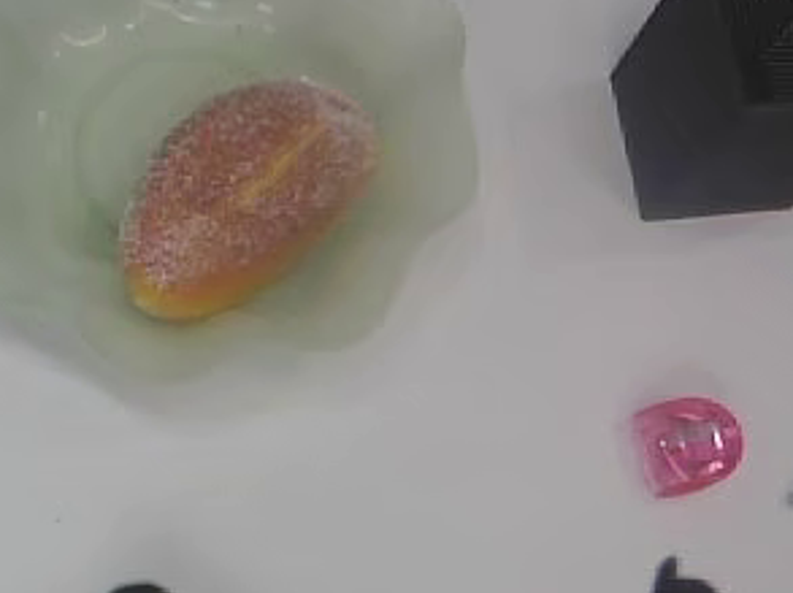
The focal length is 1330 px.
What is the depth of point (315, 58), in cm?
55.4
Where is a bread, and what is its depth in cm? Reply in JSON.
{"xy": [250, 182], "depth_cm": 47.6}
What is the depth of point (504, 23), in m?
0.585
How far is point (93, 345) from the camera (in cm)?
48.0
